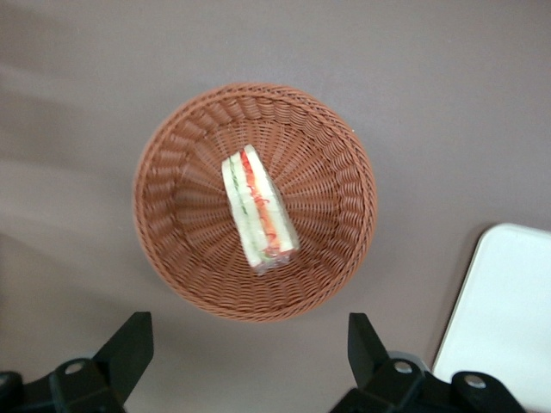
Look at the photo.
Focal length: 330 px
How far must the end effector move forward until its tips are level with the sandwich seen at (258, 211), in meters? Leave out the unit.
0.198
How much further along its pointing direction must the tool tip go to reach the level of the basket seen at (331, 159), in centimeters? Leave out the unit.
27.5
